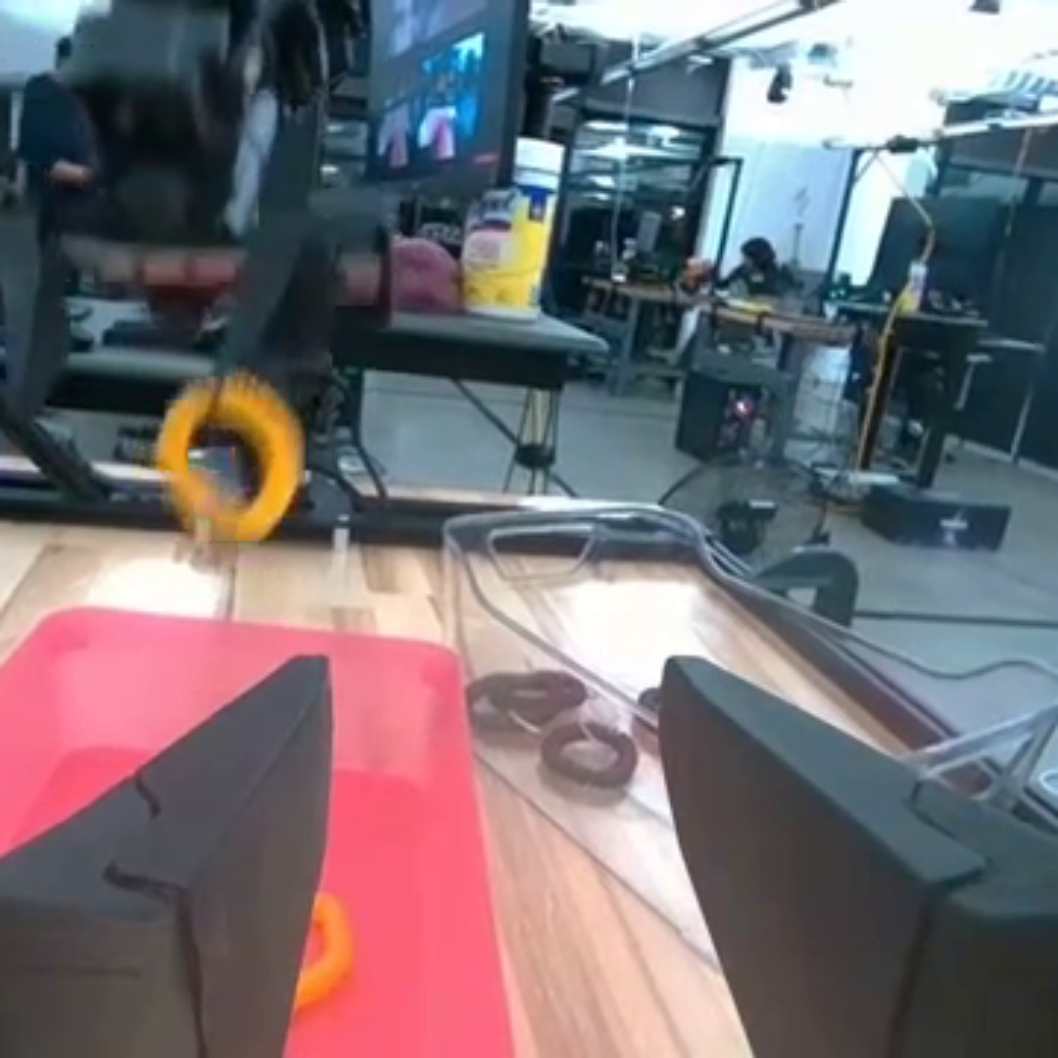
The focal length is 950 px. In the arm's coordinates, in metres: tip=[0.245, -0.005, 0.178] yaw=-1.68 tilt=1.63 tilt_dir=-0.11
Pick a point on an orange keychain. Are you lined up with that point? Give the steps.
Orange keychain: at (321, 985)
Spot straight below the gripper: below the picture
Offset right in the picture ≈ -0.017 m
Offset up in the picture ≈ 0.166 m
Picture right, in the arm's axes = (cos(yaw), sin(yaw)) = (cos(-1.68), sin(-1.68)) = (-0.109, -0.994)
Picture up, in the arm's axes = (-sin(yaw), cos(yaw)) = (0.994, -0.109)
Move = offset right * picture right + offset up * picture up = -0.017 * (-0.109, -0.994) + 0.166 * (0.994, -0.109) = (0.167, -0.001) m
Goal = tip + move = (0.245, -0.005) + (0.167, -0.001) = (0.412, -0.006) m
Distance to move = sqrt(0.167^2 + (-0.001)^2) = 0.167 m
Lined up (within 0.02 m)? 0.167 >= 0.02, so no
